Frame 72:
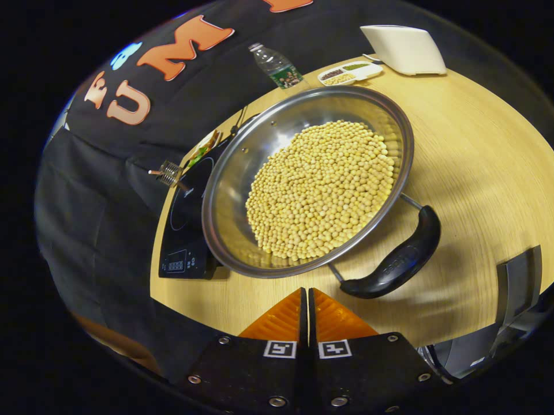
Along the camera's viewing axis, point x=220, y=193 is 27.4 cm out.
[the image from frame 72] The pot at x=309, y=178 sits 22.4 cm from the camera.
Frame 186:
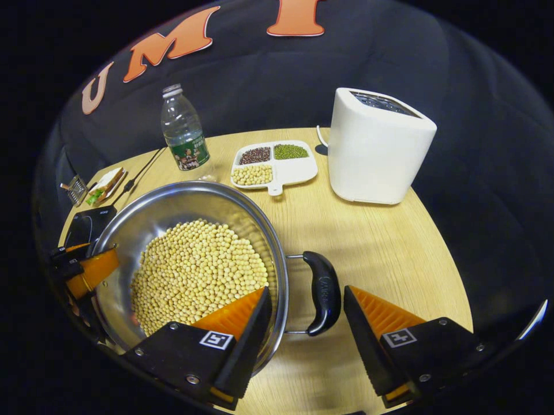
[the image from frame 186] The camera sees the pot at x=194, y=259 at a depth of 20.0 cm.
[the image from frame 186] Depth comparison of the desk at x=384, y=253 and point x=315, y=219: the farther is point x=315, y=219.
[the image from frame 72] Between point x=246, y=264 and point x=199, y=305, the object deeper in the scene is point x=199, y=305.
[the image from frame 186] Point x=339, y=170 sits 23.1 cm from the camera.
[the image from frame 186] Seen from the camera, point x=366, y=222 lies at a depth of 22.6 cm.
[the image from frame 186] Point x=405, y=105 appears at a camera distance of 19.7 cm.
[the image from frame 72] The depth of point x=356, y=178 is 18.0 cm.
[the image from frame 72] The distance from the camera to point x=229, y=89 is 58.0 cm.
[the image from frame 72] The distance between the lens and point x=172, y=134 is 74.9 cm.
